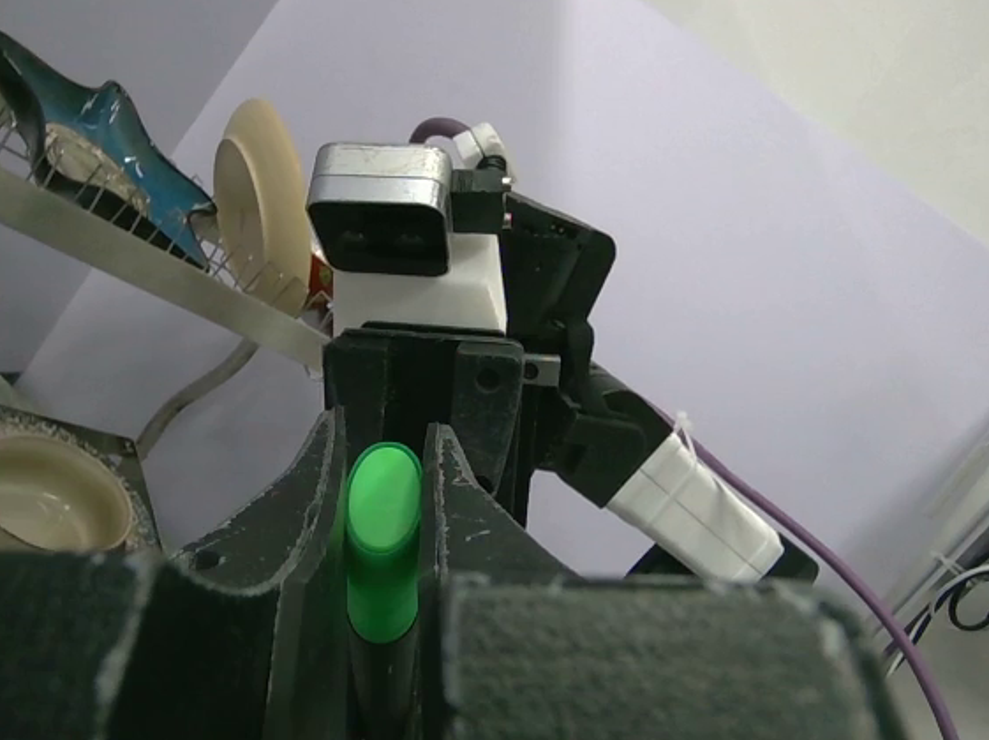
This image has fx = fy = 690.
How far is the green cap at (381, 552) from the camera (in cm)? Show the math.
Actual span ≈ 3.3 cm
Opposite edges: (379, 642), (385, 443)
Apparent span = √((385 - 379)² + (642 - 443)²) = 199 px
Depth = focal length × actual span / apparent span = 690 × 3.3 / 199 = 11.4 cm
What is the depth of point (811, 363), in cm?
73.5
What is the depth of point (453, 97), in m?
0.81
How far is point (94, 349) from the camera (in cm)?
93.9
